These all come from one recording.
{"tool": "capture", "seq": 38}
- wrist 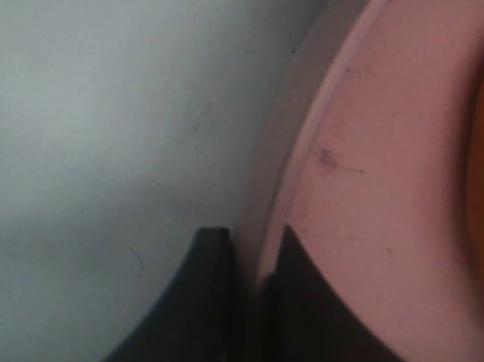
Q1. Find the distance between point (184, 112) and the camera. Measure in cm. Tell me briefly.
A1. About 20.9 cm from the camera.

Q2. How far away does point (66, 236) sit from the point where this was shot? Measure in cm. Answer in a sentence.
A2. It's about 19.9 cm away.

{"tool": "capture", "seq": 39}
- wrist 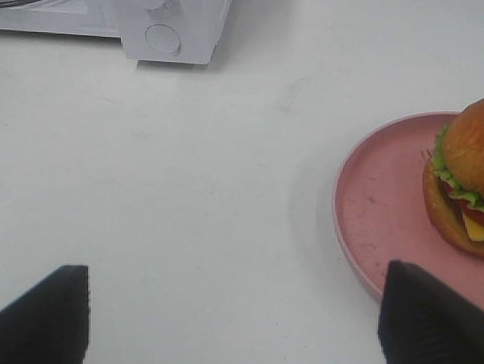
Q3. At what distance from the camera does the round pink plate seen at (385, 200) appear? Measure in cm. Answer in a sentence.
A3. The depth is 41.4 cm.

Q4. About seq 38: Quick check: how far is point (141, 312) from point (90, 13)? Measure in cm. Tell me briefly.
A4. Somewhere around 10.9 cm.

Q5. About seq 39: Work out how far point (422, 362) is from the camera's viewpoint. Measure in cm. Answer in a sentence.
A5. Point (422, 362) sits about 10.1 cm away.

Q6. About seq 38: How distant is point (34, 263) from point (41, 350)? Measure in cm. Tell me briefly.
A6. Roughly 3.2 cm.

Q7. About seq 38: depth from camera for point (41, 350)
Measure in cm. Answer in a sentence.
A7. I'd say 20.7 cm.

